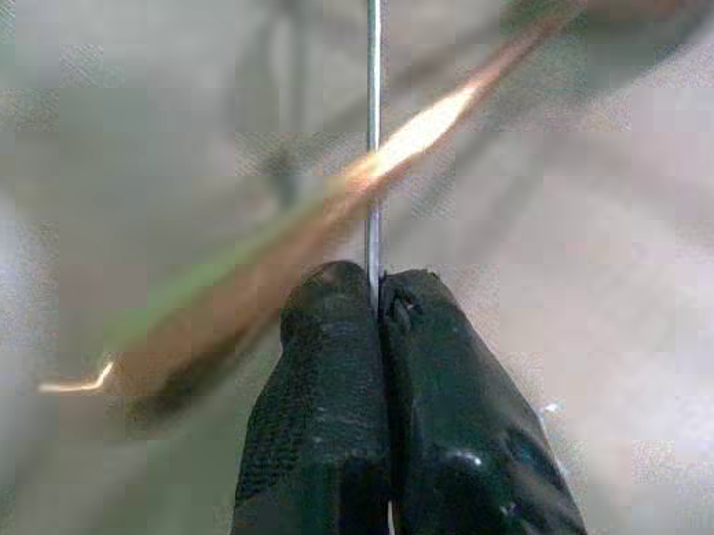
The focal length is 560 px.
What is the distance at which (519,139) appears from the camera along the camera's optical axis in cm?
14.6

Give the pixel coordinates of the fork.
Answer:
(374, 77)

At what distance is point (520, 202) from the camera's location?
14.4 centimetres

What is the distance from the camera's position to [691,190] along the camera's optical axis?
136 millimetres

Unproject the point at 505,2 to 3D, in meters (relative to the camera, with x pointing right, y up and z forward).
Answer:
(0.040, 0.072, 0.150)

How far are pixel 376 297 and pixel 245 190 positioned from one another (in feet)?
0.268

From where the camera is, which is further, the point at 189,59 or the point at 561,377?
the point at 189,59

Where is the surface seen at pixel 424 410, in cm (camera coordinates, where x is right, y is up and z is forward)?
(0.7, -1.6, 6.4)

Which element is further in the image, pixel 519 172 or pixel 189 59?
pixel 189 59

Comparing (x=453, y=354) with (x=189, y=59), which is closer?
(x=453, y=354)

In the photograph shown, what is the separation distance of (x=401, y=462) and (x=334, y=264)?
3.7 centimetres

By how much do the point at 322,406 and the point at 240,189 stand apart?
4.41 inches

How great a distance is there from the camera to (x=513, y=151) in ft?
0.478

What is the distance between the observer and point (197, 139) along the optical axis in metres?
0.172

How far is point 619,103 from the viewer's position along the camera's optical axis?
14.1cm

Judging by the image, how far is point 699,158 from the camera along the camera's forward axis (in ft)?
0.446

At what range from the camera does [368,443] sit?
0.199ft

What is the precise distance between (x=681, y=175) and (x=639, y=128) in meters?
0.015
